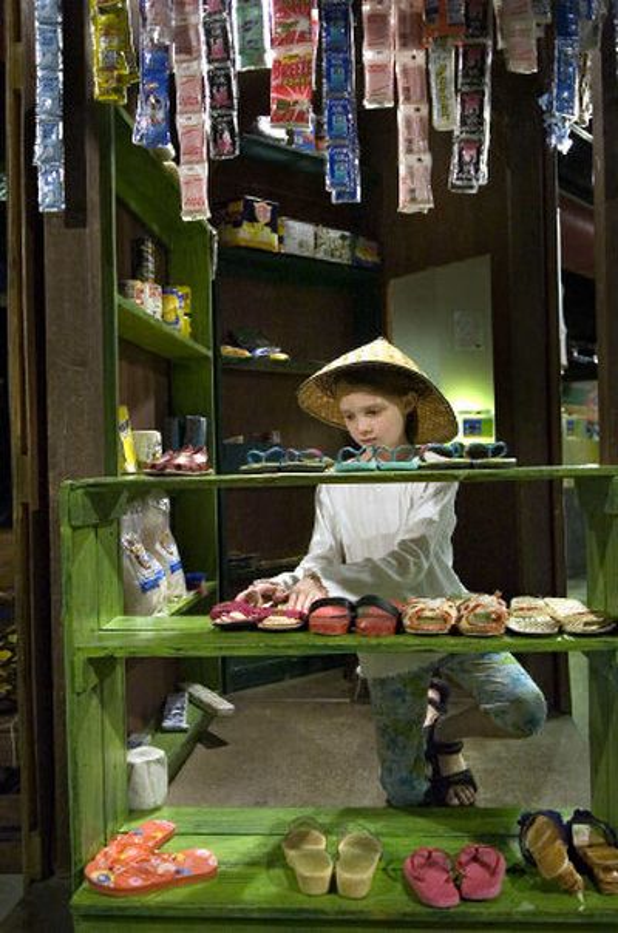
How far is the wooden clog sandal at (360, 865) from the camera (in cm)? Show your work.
Edges: (362, 831), (352, 899)
Real size: about 15.3 cm
Size in the image = sqrt((362 - 352)^2 + (899 - 831)^2) = 69 px
Focal length: about 790 px
Depth = focal length * real size / size in the image = 790 * 15.3 / 69 = 175.2 cm
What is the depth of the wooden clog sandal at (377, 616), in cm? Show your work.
Edges: (353, 617), (401, 617)
Real size: about 10.7 cm
Size in the image = 401 - 353 = 48 px
Depth = focal length * real size / size in the image = 790 * 10.7 / 48 = 176.1 cm
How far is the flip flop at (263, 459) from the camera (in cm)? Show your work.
Edges: (242, 464), (284, 462)
Real size: about 9.6 cm
Size in the image = sqrt((284 - 242)^2 + (464 - 462)^2) = 42 px
Depth = focal length * real size / size in the image = 790 * 9.6 / 42 = 180.6 cm
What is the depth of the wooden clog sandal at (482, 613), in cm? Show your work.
Edges: (457, 615), (508, 615)
Real size: about 11.2 cm
Size in the image = 508 - 457 = 51 px
Depth = focal length * real size / size in the image = 790 * 11.2 / 51 = 173.5 cm
